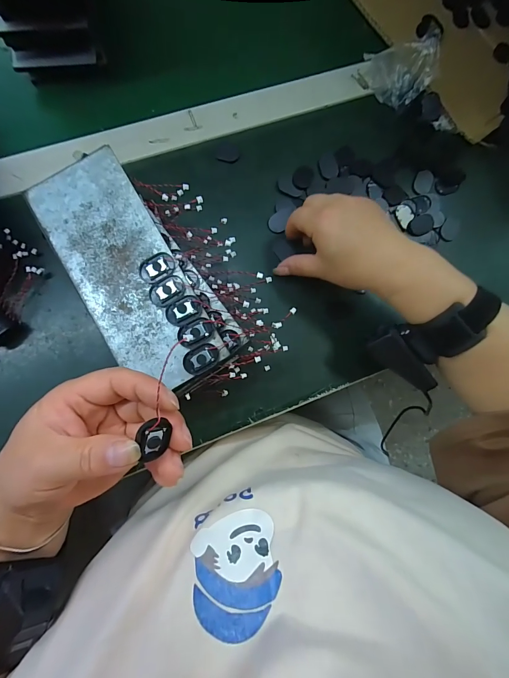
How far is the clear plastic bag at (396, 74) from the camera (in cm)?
35.6
